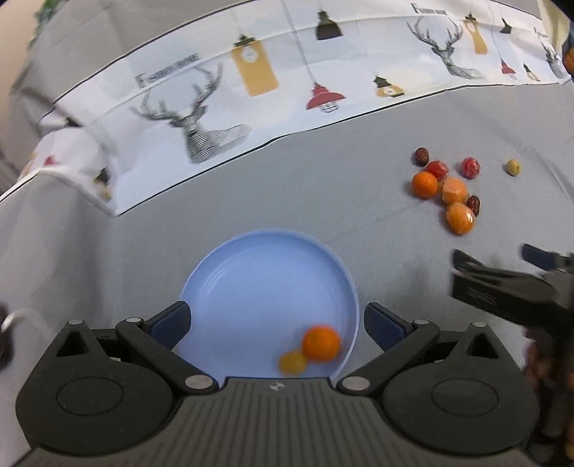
Q1. Guess how far the blue plate at [230, 273] is from the lens. Tell me briefly.
A1. Estimated at 12.6 inches.

Q2. So how far away from us is the small yellow fruit at [293, 361] in this picture? Answer in a sentence.
A2. That's 9.6 inches.

Q3. Distance from camera to the white printed cloth at [251, 93]: does it exceed 30 inches? Reply YES or NO.
A3. NO

Q4. how far away is the spot at [174, 215] from the camera in this shot
Tell me briefly.
A4. Depth: 15.8 inches.

Q5. Please report the distance between the lens and the spot at [485, 200]. Tell me briefly.
A5. 11.7 inches or so.

Q6. Measure how far the small yellow fruit at [293, 361] and the spot at [309, 342] are from each other. Tell me briefly.
A6. approx 1.0 inches

Q7. Depth order question: does the spot at [225, 107] come after the spot at [309, 342] going away from the camera? Reply YES or NO.
A7. YES

